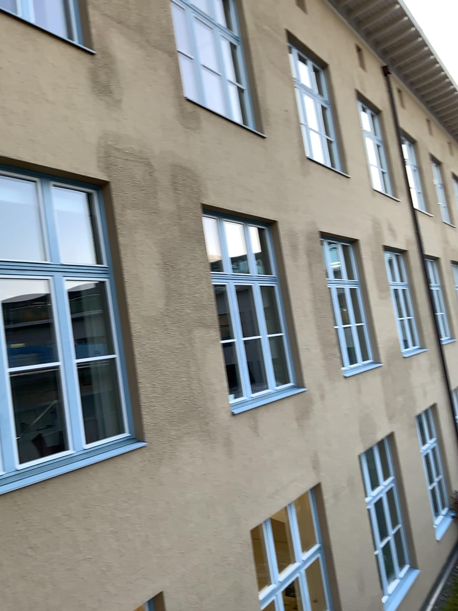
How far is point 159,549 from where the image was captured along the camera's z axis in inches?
178

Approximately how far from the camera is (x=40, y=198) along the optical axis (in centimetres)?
434

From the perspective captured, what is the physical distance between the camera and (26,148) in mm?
4145

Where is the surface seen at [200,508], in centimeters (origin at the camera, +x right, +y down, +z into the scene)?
(-27, 204, 496)

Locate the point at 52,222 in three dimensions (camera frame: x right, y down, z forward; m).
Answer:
(-1.52, -0.67, 4.40)

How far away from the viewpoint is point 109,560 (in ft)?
13.4

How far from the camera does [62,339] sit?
4254 mm

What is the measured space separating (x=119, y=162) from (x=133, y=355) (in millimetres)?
1867

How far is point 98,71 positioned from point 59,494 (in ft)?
12.5

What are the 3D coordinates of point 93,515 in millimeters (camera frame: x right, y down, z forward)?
(-1077, 1730, 4055)

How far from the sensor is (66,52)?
15.3 ft

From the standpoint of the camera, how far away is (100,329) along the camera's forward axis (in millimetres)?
4715

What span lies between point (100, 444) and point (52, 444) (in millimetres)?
458

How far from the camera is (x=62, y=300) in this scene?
14.2 ft

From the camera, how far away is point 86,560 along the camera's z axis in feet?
12.9
